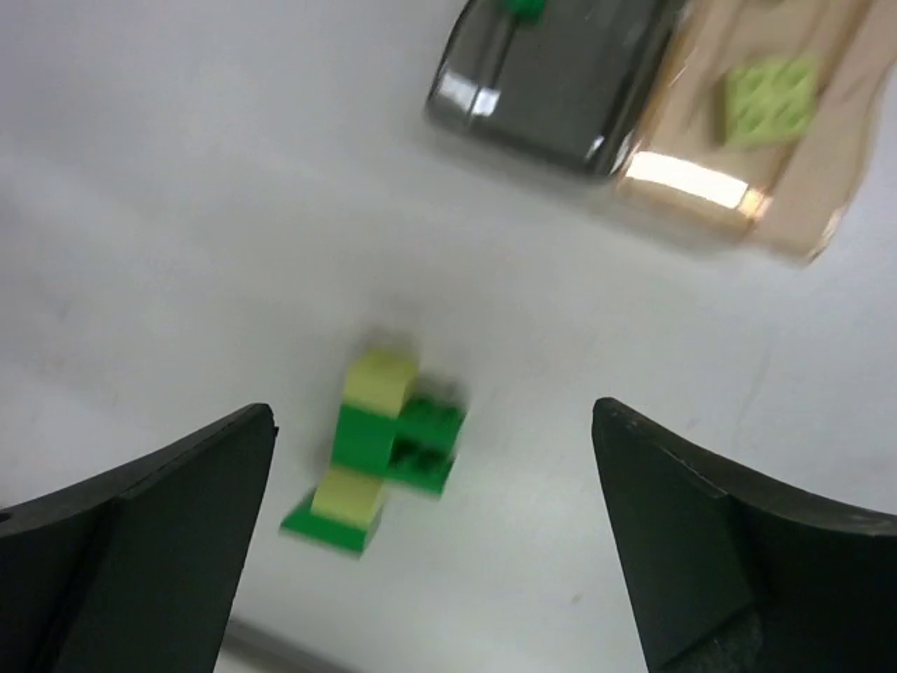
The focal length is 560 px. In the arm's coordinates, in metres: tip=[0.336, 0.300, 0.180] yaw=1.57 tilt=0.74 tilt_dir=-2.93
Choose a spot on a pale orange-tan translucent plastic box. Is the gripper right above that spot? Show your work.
Pale orange-tan translucent plastic box: pixel (687, 182)
Where the gripper would land: (495, 333)
Error right in the image ≈ 0.092 m
Error up in the image ≈ 0.074 m
Image right, in the arm's axes = (cos(yaw), sin(yaw)) = (cos(1.57), sin(1.57)) = (0.001, 1.000)
Image up, in the arm's axes = (-sin(yaw), cos(yaw)) = (-1.000, 0.001)
Move = error right · image right + error up · image up = 0.092 · (0.001, 1.000) + 0.074 · (-1.000, 0.001) = (-0.074, 0.092) m
New position = tip + move = (0.336, 0.300) + (-0.074, 0.092) = (0.262, 0.392) m
Distance to move = √((-0.074)² + 0.092²) = 0.118 m
Lined up (within 0.02 m)? 0.118 ≥ 0.02, so no
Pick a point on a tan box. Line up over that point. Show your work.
Tan box: pixel (757, 168)
Where the gripper would land: (495, 333)
Error right in the image ≈ 0.123 m
Error up in the image ≈ 0.080 m
Image right, in the arm's axes = (cos(yaw), sin(yaw)) = (cos(1.57), sin(1.57)) = (0.001, 1.000)
Image up, in the arm's axes = (-sin(yaw), cos(yaw)) = (-1.000, 0.001)
Move = error right · image right + error up · image up = 0.123 · (0.001, 1.000) + 0.080 · (-1.000, 0.001) = (-0.080, 0.123) m
New position = tip + move = (0.336, 0.300) + (-0.080, 0.123) = (0.256, 0.423) m
Distance to move = √((-0.080)² + 0.123²) = 0.147 m
Lined up before the move (within 0.02 m)? 0.147 ≥ 0.02, so no
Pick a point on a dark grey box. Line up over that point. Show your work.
Dark grey box: pixel (561, 77)
Where the gripper would land: (495, 333)
Error right in the image ≈ 0.032 m
Error up in the image ≈ 0.125 m
Image right, in the arm's axes = (cos(yaw), sin(yaw)) = (cos(1.57), sin(1.57)) = (0.001, 1.000)
Image up, in the arm's axes = (-sin(yaw), cos(yaw)) = (-1.000, 0.001)
Move = error right · image right + error up · image up = 0.032 · (0.001, 1.000) + 0.125 · (-1.000, 0.001) = (-0.125, 0.032) m
New position = tip + move = (0.336, 0.300) + (-0.125, 0.032) = (0.211, 0.332) m
Distance to move = √((-0.125)² + 0.032²) = 0.129 m
Lined up before the move (within 0.02 m)? 0.129 ≥ 0.02, so no
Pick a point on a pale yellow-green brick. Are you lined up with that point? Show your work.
Pale yellow-green brick: pixel (768, 98)
Where the gripper would land: (495, 333)
Error right in the image ≈ 0.119 m
Error up in the image ≈ 0.105 m
Image right, in the arm's axes = (cos(yaw), sin(yaw)) = (cos(1.57), sin(1.57)) = (0.001, 1.000)
Image up, in the arm's axes = (-sin(yaw), cos(yaw)) = (-1.000, 0.001)
Move = error right · image right + error up · image up = 0.119 · (0.001, 1.000) + 0.105 · (-1.000, 0.001) = (-0.105, 0.119) m
New position = tip + move = (0.336, 0.300) + (-0.105, 0.119) = (0.231, 0.419) m
Distance to move = √((-0.105)² + 0.119²) = 0.159 m
Lined up (within 0.02 m)? 0.159 ≥ 0.02, so no
